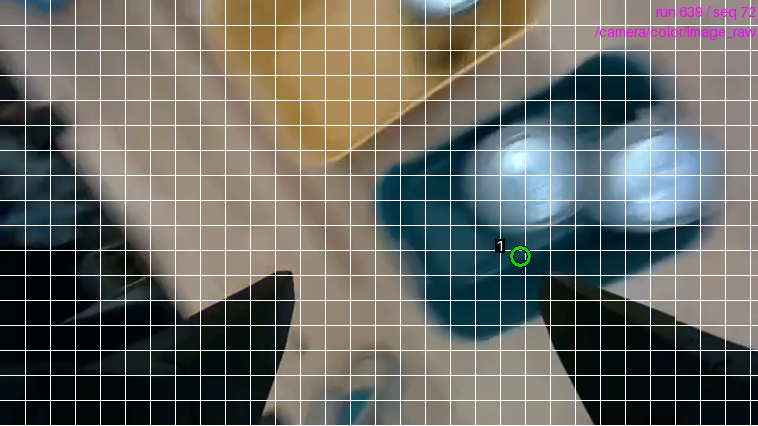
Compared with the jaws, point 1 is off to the right.
